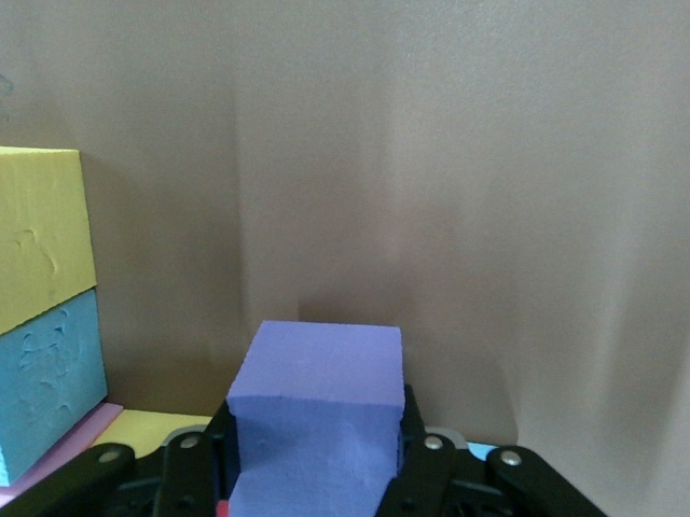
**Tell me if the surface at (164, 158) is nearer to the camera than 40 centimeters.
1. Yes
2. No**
1.

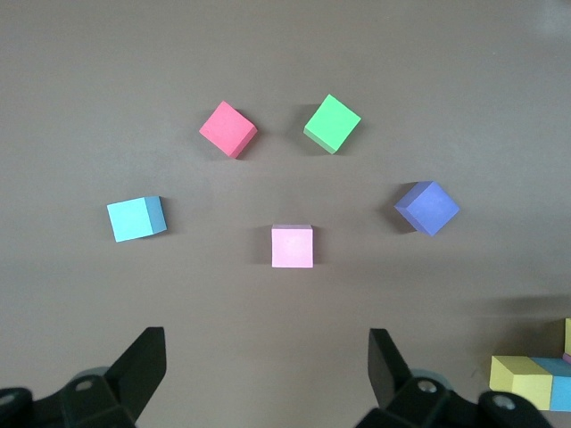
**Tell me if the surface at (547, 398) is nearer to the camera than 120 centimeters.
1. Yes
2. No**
1.

